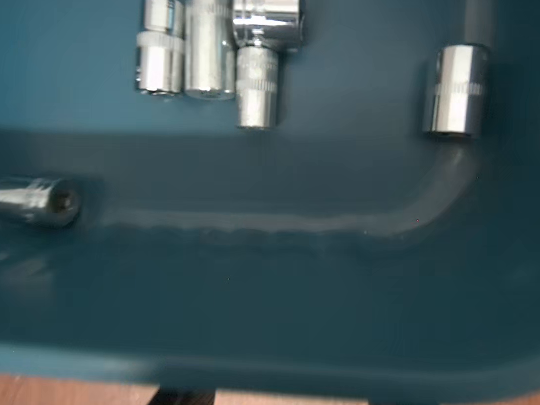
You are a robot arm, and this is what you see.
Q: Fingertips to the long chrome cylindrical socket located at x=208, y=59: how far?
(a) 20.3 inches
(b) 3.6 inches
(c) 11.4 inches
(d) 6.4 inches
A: b
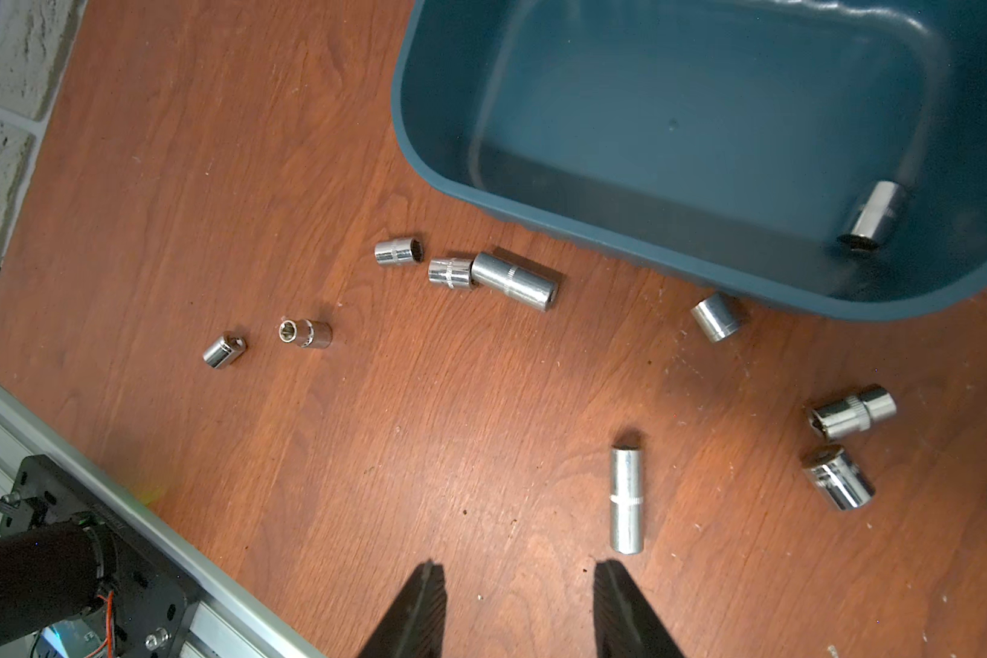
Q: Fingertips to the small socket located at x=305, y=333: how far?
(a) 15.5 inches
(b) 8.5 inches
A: b
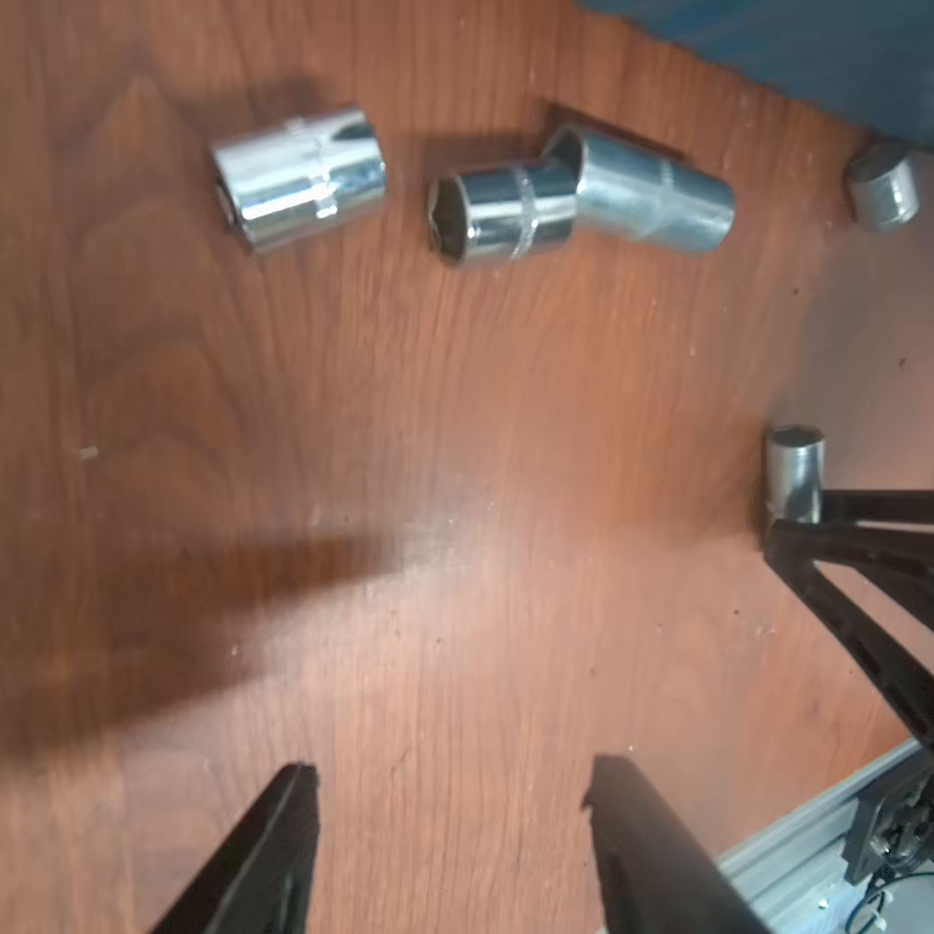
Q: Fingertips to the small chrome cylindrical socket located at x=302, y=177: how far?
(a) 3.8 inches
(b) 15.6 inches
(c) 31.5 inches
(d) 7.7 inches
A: a
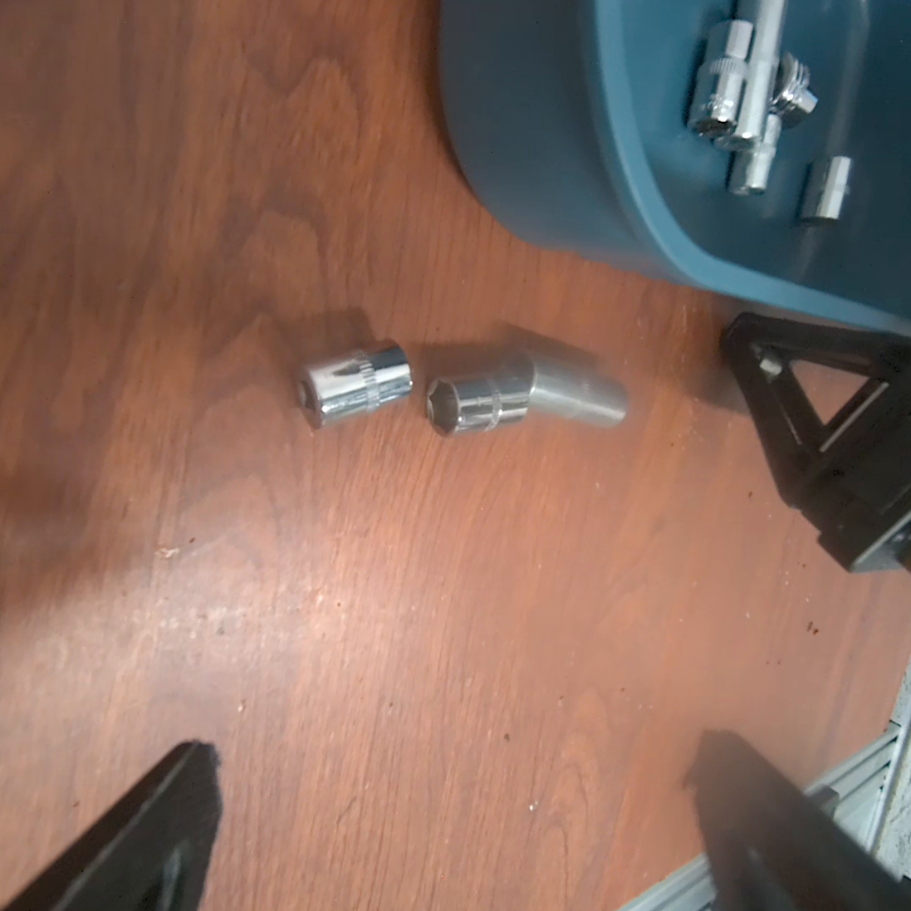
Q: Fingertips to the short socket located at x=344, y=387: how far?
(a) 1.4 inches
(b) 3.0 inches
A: b
